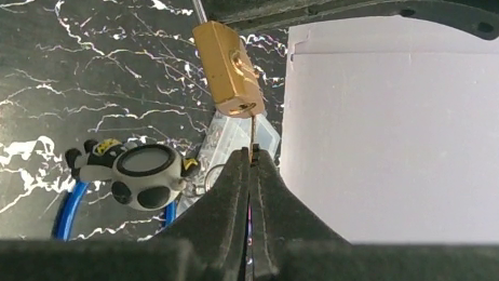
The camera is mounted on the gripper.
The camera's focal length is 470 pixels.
[request] how long is the brass padlock at (230, 75)
[reply] 1.3 in
[request] Report the depth value at the brass padlock at (230, 75).
[reply] 5.4 in
